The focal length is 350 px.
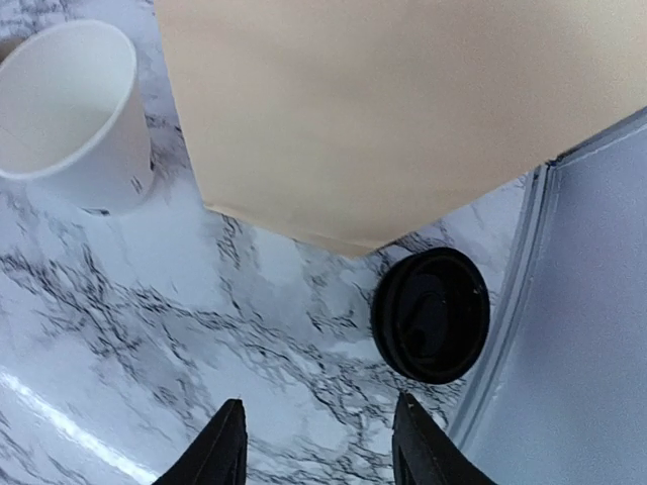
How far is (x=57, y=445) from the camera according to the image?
170 mm

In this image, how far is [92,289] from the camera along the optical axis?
201mm

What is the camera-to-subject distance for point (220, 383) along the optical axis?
20.8 centimetres

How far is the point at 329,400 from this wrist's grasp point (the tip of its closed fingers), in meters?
0.14

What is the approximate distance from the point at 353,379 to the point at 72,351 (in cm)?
19.6

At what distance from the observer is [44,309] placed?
19.0 cm

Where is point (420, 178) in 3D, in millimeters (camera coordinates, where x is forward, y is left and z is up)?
(116, -36, 21)

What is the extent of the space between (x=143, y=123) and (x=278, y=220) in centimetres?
9.6

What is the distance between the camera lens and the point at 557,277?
29.4cm

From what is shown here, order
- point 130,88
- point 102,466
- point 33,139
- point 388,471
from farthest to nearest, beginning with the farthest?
point 388,471, point 102,466, point 33,139, point 130,88

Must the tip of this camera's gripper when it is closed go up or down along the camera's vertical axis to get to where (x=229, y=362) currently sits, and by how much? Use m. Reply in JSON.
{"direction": "down", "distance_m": 0.027}

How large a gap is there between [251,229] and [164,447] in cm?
16.2

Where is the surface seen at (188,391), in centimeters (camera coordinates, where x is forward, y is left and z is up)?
(20.3, 8.2, -9.8)

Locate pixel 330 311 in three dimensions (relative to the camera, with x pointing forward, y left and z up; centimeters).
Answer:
(23.4, -1.0, -4.8)

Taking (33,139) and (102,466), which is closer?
(33,139)

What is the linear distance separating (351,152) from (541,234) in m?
0.32

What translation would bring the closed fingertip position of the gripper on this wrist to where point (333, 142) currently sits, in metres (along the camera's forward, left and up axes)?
(0.016, -0.005, 0.083)

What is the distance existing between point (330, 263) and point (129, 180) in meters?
0.14

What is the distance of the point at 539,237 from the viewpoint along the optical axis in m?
0.32

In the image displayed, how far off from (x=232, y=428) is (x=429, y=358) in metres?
0.17

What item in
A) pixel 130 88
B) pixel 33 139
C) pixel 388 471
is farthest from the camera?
pixel 388 471

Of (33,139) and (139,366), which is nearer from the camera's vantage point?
(33,139)

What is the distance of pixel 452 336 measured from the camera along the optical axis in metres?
0.23

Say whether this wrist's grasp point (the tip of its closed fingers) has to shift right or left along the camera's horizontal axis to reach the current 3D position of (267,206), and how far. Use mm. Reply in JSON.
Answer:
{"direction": "left", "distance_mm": 27}

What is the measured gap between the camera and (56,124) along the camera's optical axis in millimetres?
165

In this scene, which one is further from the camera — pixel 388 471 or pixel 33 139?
pixel 388 471

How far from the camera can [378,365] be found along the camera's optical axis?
0.23m
